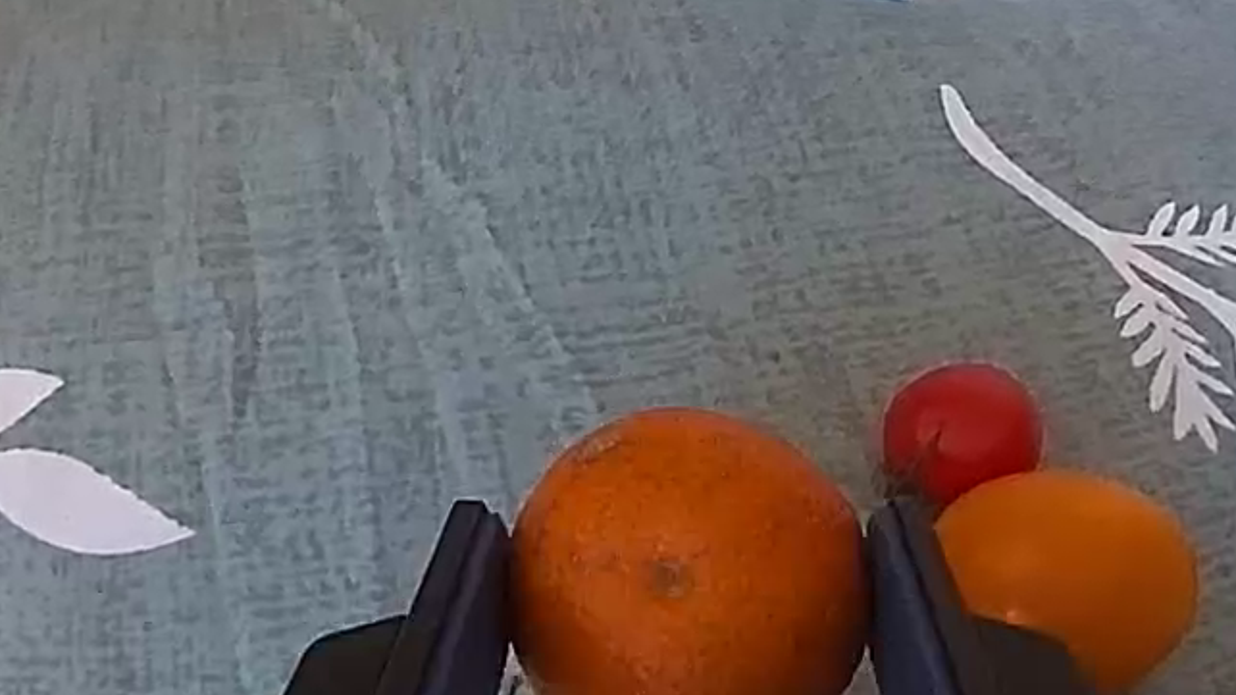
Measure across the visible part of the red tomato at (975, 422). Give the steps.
True size ≈ 2.7 cm
Opposite edges: (882, 460), (1032, 399)
Size in the image = √((1032 − 882)² + (460 − 399)²) = 162 px
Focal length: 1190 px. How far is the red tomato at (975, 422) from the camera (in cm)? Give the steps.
Distance = focal length × true size ÷ size in the image = 1190 × 2.7 ÷ 162 = 19.8 cm
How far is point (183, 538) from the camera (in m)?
0.175
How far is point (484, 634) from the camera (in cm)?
10.5
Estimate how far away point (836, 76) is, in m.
0.277
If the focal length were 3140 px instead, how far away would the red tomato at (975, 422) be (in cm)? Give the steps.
Distance = focal length × true size ÷ size in the image = 3140 × 2.7 ÷ 162 = 52.3 cm
